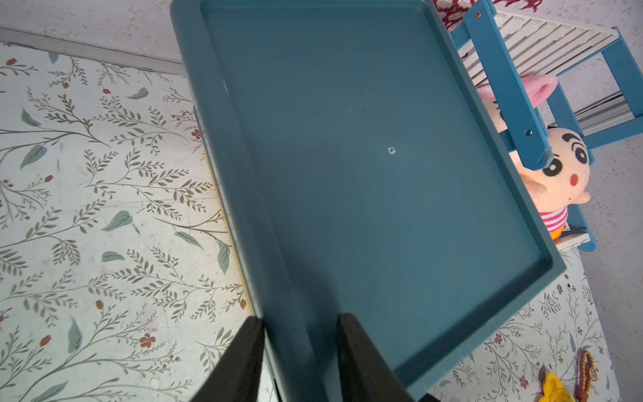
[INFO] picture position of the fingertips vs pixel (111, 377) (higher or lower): higher
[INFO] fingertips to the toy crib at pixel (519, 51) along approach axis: 0.286 metres
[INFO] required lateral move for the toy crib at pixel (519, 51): right
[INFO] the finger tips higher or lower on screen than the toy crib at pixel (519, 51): lower
